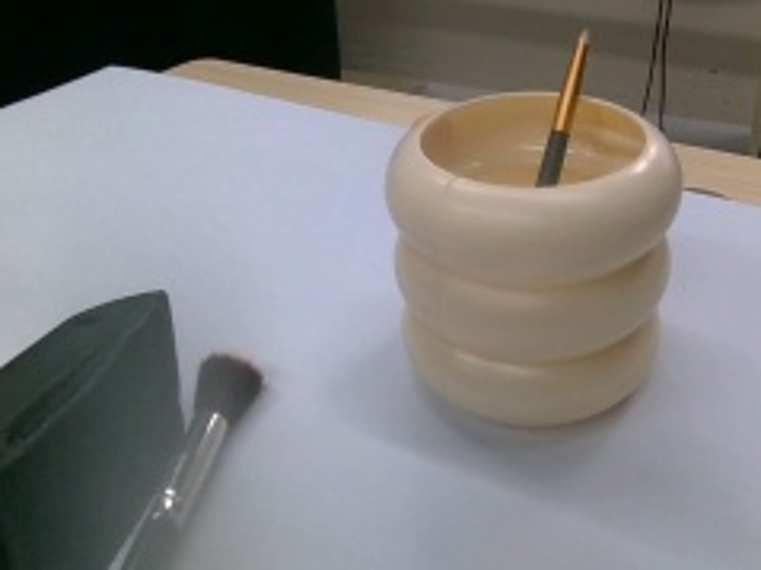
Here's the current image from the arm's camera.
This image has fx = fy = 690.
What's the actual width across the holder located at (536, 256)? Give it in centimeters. 9.5 centimeters
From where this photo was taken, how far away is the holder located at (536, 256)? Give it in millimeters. 209 millimeters
